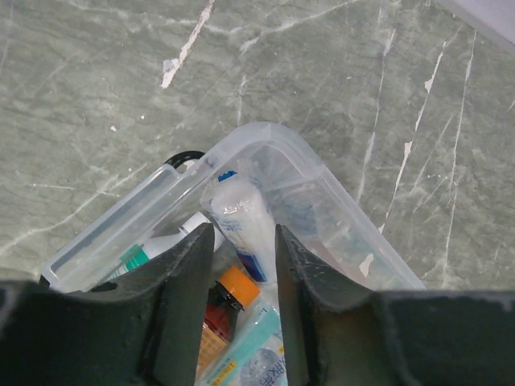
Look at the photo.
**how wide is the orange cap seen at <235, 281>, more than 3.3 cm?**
nope

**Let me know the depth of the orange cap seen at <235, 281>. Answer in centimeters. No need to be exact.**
22 cm

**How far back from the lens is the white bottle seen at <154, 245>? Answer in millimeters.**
202 mm

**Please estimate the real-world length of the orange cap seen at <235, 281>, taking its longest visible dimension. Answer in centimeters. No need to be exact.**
3 cm

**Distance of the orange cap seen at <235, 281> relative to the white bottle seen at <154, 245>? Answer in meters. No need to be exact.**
0.06 m

